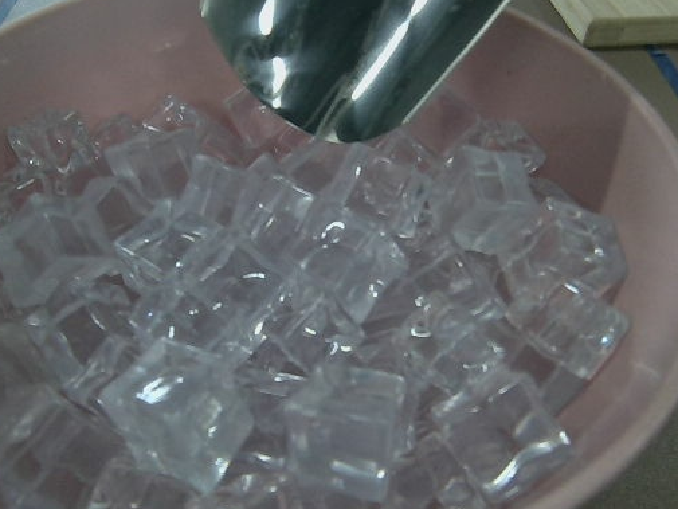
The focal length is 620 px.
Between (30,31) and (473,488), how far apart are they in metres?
0.186

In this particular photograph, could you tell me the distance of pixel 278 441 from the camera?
14.7 centimetres

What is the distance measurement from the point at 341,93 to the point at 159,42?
10.9cm

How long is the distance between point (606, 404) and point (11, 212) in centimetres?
16.7

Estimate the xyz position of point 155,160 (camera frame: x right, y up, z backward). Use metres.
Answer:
(-0.059, 0.030, -0.197)

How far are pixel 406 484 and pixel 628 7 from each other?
0.339 m

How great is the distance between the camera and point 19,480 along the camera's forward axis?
131 millimetres

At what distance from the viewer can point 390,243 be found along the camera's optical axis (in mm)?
184

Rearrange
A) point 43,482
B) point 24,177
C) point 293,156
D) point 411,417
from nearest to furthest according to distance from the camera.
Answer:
point 43,482 < point 411,417 < point 24,177 < point 293,156

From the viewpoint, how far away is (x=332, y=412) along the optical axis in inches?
5.68

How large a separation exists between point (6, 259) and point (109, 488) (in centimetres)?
7.1

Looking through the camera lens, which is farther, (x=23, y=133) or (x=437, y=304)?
(x=23, y=133)

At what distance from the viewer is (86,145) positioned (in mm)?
200

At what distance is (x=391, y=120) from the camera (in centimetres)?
14.9

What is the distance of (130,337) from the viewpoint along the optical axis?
0.540 feet

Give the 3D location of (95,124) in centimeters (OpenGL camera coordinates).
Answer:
(-8.5, 4.6, -21.5)

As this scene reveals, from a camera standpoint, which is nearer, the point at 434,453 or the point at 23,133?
the point at 434,453

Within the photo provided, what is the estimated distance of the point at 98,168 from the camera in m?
0.198

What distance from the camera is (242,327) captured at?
16.7 centimetres

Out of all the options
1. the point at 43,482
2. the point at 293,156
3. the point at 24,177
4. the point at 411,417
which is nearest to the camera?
the point at 43,482

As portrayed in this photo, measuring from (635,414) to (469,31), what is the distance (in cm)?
8.3

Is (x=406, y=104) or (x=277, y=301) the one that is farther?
(x=277, y=301)

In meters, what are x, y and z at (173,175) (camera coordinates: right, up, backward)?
(-0.053, 0.026, -0.199)
